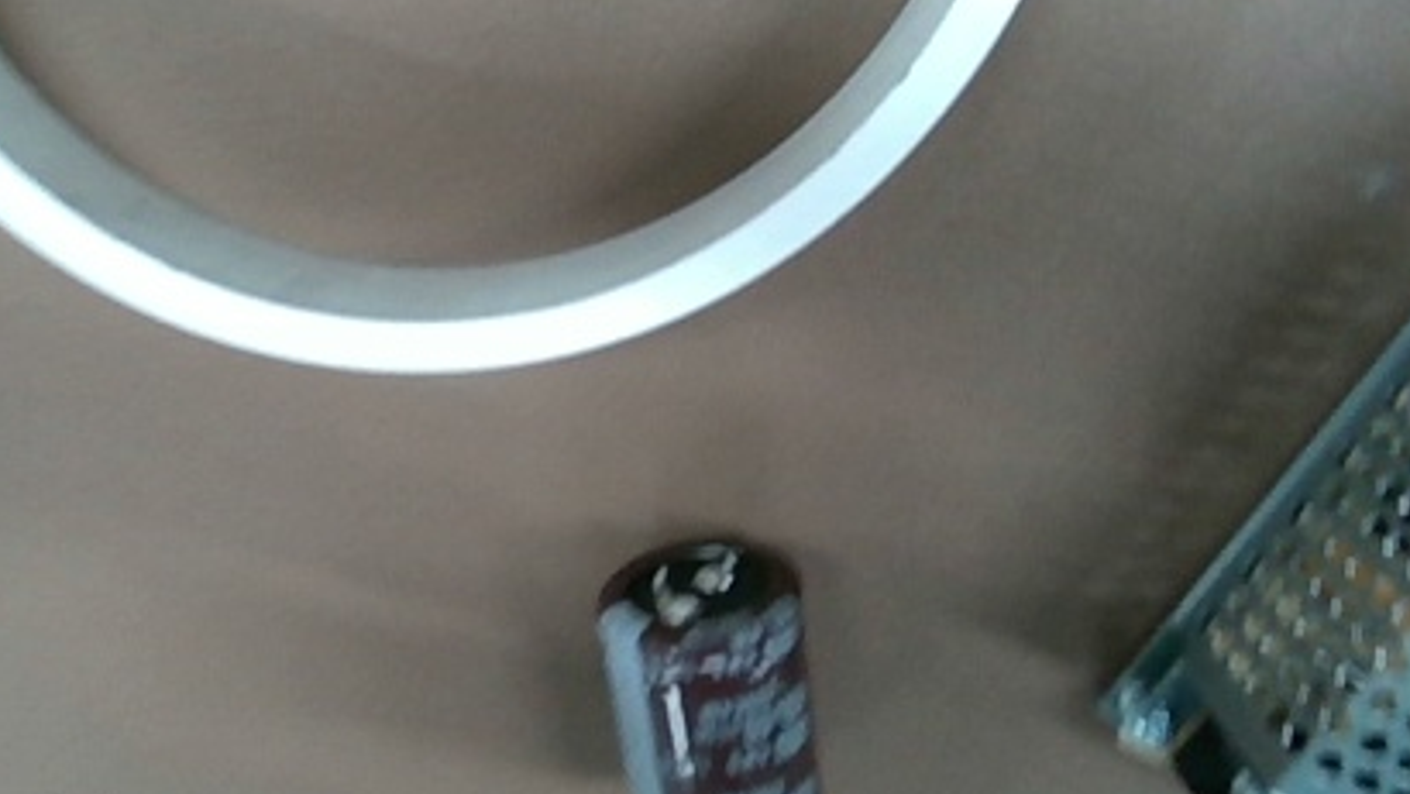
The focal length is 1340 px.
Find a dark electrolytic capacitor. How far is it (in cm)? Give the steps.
Position in the image: (703, 620)
Edges: (620, 729), (808, 708)
Apparent span = √((808 − 620)² + (729 − 708)²) = 189 px
Actual span ≈ 2.8 cm
Distance = focal length × actual span ÷ apparent span = 1340 × 2.8 ÷ 189 = 19.9 cm
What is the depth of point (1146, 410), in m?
0.197
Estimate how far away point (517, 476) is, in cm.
20.6
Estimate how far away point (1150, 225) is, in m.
0.187
